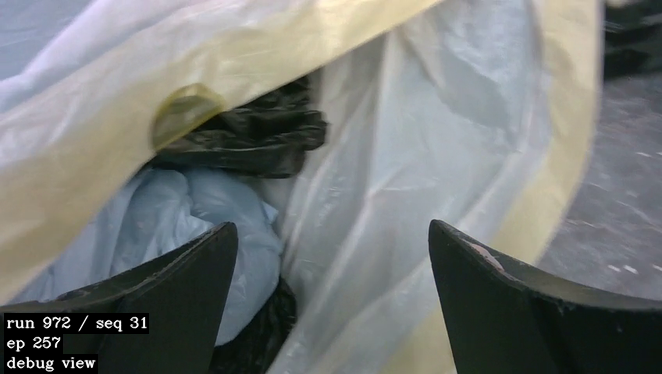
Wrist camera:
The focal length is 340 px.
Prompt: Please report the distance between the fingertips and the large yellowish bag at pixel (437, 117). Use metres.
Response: approx 0.109 meters

